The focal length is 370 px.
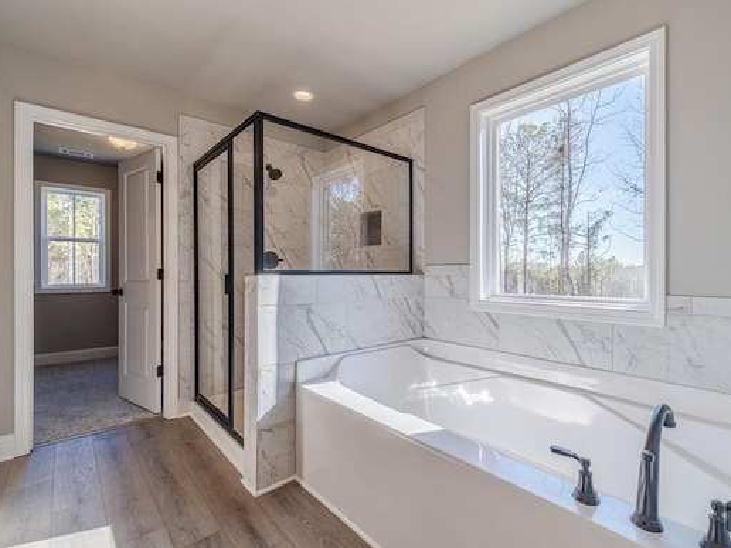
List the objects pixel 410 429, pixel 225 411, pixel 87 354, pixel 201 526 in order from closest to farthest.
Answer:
pixel 410 429
pixel 201 526
pixel 225 411
pixel 87 354

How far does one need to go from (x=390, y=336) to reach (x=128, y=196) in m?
2.59

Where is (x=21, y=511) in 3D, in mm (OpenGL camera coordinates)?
(-1591, -1110, -1833)

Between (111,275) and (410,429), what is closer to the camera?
(410,429)

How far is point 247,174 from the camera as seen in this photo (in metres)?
2.32

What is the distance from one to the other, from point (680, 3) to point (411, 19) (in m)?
1.25

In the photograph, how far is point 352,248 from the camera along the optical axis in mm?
2835

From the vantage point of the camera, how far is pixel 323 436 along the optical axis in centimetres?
182

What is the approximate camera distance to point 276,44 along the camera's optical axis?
2.36 m

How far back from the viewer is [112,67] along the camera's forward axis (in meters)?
2.66

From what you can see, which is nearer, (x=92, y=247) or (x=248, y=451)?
(x=248, y=451)

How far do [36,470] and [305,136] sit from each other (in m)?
2.47

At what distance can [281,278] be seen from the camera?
201 cm

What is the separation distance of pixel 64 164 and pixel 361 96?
4.00 m

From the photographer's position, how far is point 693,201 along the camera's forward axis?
152 centimetres

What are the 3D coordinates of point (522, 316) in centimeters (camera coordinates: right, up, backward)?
(93, -25, -214)

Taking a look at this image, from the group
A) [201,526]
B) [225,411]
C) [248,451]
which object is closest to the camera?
[201,526]

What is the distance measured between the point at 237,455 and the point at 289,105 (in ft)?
8.71

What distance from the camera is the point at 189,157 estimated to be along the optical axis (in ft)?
9.99

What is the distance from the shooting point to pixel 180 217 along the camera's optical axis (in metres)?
3.00

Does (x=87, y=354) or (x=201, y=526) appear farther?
(x=87, y=354)

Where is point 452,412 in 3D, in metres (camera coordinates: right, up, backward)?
(0.55, -0.87, -2.30)

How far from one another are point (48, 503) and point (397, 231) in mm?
2518
